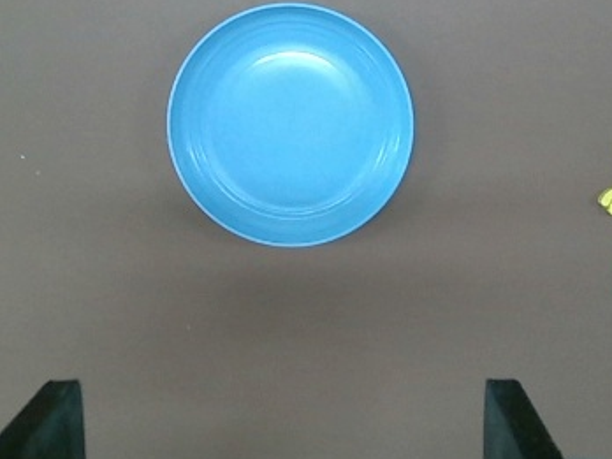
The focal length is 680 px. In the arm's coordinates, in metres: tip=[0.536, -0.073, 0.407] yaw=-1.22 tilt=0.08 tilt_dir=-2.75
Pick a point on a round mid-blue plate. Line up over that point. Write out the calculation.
Round mid-blue plate: at (291, 108)
Spot straight below the gripper: (315, 132)
Gap right in the picture: about -0.020 m
Gap up in the picture: about 0.021 m
Picture right, in the arm's axes = (cos(yaw), sin(yaw)) = (cos(-1.22), sin(-1.22)) = (0.344, -0.939)
Picture up, in the arm's axes = (-sin(yaw), cos(yaw)) = (0.939, 0.344)
Move = gap right * picture right + gap up * picture up = -0.020 * (0.344, -0.939) + 0.021 * (0.939, 0.344) = (0.013, 0.026) m
New position = tip + move = (0.536, -0.073) + (0.013, 0.026) = (0.549, -0.047) m
Length of the move = sqrt(0.013^2 + 0.026^2) = 0.029 m
Lined up already (within 0.02 m)? 0.029 >= 0.02, so no
